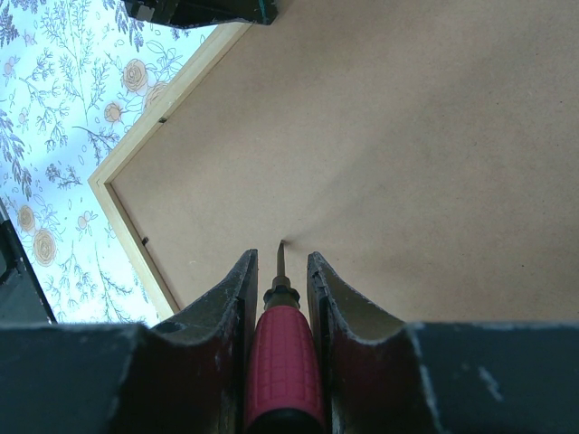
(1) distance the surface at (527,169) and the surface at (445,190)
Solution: approx. 4.0cm
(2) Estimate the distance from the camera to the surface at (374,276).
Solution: approx. 21.4cm
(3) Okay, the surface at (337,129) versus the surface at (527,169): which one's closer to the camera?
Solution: the surface at (527,169)
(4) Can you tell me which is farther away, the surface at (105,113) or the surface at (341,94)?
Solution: the surface at (105,113)
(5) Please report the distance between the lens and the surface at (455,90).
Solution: approx. 19.1cm
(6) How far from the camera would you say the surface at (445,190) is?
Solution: approx. 19.6cm
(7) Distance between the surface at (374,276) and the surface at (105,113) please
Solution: approx. 26.9cm
